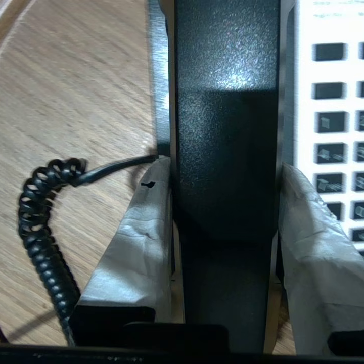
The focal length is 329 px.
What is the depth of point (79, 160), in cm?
20.7
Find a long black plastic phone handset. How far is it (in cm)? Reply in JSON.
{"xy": [225, 125], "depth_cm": 11.7}
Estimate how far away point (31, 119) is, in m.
0.203
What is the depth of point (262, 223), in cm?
12.3
